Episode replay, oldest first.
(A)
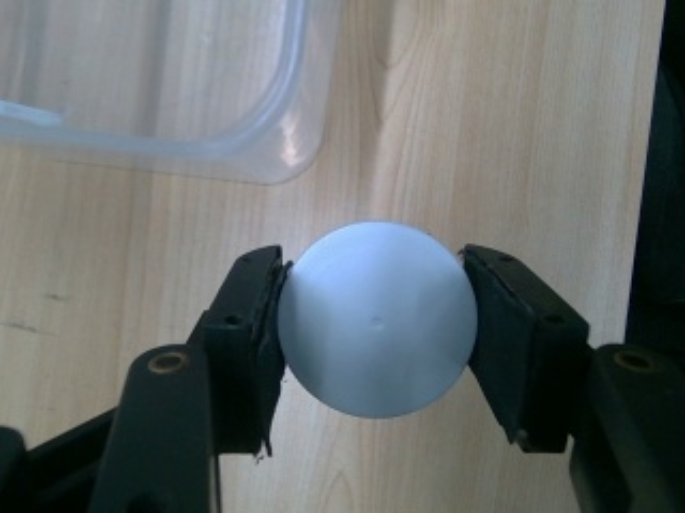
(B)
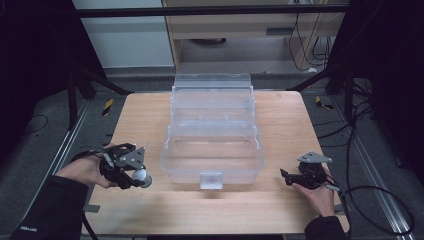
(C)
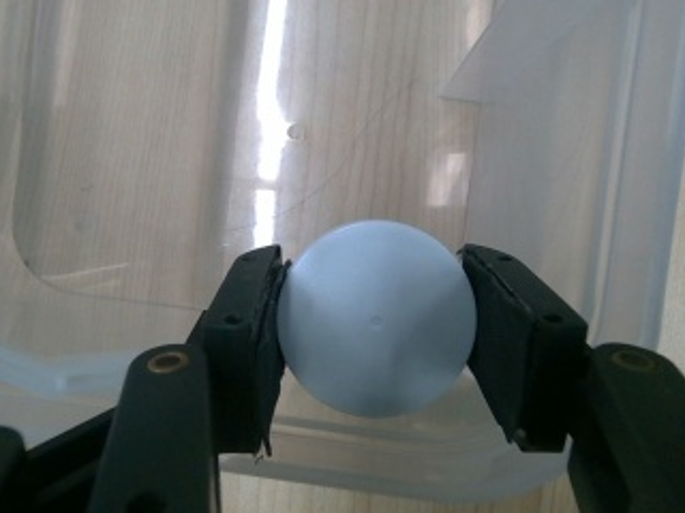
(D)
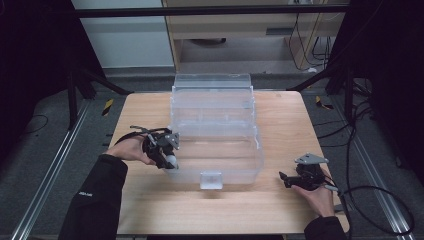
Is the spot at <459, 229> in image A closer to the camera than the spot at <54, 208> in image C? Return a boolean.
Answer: false
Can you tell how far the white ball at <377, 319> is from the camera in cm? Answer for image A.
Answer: 8.7cm
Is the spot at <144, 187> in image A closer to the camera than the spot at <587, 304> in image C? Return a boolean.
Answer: false
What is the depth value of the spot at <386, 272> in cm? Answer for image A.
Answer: 8.7cm
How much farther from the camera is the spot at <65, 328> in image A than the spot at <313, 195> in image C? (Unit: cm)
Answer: 7.6cm
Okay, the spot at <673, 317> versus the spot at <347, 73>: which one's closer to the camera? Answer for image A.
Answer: the spot at <347, 73>
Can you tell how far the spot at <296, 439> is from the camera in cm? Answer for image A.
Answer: 24.3cm
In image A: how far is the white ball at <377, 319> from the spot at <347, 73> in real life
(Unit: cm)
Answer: 18.6cm
